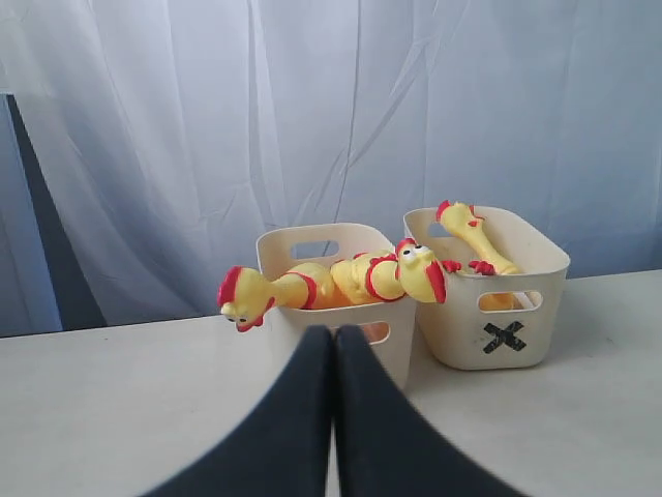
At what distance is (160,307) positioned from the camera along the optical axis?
3.578 feet

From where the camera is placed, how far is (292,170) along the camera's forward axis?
0.874 metres

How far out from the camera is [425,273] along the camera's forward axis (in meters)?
0.400

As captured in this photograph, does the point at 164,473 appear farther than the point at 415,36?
No

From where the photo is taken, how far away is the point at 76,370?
26.62 inches

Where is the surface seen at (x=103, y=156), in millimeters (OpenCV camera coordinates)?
(-386, -116, 880)

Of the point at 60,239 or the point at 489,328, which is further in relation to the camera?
the point at 60,239

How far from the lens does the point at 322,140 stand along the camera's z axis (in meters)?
0.860

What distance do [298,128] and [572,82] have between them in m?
0.475

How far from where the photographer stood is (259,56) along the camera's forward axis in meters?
0.802

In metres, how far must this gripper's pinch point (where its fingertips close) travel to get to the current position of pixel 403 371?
0.508

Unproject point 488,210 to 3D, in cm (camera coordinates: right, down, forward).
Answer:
(25.5, -2.3, 81.8)

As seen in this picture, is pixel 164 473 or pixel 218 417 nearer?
pixel 164 473

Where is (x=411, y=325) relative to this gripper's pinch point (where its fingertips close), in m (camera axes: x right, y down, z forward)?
(0.091, 0.082, 0.457)

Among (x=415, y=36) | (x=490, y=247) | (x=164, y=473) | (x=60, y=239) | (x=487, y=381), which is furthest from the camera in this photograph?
(x=60, y=239)

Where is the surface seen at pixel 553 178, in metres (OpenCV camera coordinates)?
(0.413, -0.085, 0.943)

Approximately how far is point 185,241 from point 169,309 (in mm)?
232

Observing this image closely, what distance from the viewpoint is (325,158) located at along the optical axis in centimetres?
87.2

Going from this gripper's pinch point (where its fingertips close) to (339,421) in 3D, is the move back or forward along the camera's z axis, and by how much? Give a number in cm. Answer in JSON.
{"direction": "back", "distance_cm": 2.3}

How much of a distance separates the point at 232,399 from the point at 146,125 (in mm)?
470

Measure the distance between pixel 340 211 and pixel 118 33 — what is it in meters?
0.452

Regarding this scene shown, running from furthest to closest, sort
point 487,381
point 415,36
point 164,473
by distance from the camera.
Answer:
point 415,36 > point 487,381 > point 164,473

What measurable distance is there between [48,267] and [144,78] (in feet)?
1.625

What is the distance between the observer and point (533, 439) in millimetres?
553

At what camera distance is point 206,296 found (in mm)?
1001

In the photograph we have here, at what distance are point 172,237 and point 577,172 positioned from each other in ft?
2.475

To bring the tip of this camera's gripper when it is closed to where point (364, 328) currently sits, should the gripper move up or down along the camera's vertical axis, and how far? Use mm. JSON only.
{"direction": "down", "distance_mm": 85}
